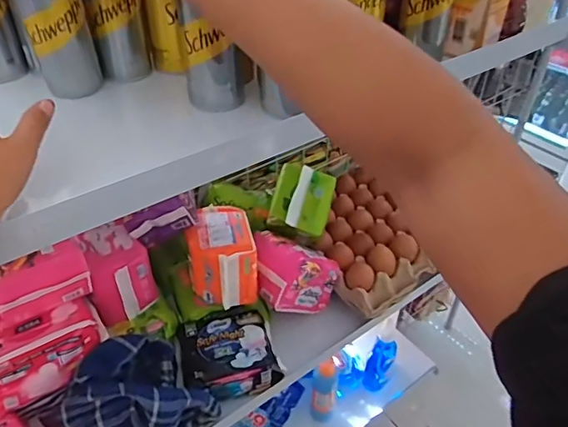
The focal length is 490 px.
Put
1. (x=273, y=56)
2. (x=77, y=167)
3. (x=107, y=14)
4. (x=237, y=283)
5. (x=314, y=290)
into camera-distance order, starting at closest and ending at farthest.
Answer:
(x=273, y=56), (x=107, y=14), (x=77, y=167), (x=237, y=283), (x=314, y=290)

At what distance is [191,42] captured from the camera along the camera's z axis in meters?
0.407

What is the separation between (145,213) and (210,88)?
24.6cm

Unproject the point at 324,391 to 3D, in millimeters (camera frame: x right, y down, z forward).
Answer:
(79, 347, 957)

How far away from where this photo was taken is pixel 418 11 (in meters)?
0.490

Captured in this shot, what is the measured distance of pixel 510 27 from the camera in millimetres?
563

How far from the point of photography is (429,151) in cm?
25.2

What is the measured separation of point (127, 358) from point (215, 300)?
13.0cm

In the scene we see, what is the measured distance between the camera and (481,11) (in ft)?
1.646

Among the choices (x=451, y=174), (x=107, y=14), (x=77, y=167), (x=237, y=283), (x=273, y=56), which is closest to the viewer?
(x=451, y=174)

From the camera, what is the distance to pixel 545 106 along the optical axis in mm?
2351

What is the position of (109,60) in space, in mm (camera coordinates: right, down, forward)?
(-170, -149, 479)

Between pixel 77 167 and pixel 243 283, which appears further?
pixel 243 283

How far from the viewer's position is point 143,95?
0.516 metres

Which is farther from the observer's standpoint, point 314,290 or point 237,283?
point 314,290

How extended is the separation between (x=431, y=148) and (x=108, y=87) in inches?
14.32

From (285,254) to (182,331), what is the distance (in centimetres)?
17.2

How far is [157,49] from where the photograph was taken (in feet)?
1.622

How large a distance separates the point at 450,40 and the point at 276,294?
1.240 ft

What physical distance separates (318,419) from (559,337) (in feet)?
2.957

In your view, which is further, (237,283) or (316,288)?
(316,288)

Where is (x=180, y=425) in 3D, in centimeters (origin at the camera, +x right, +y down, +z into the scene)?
(-12.1, 24.8, 57.5)

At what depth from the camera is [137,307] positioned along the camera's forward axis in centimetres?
65.2
